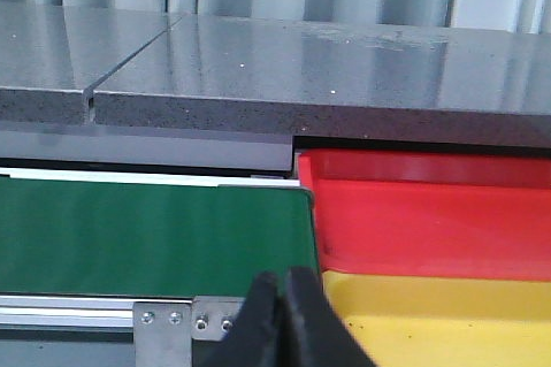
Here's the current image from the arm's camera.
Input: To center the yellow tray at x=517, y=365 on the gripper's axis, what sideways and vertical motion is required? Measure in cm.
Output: Move the gripper 15.4 cm to the right and 19.2 cm down.
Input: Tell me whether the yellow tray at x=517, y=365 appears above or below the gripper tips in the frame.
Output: The yellow tray at x=517, y=365 appears below the gripper tips in the frame.
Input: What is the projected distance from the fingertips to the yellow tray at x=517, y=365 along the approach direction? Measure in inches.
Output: Roughly 8.4 in ahead of the tips.
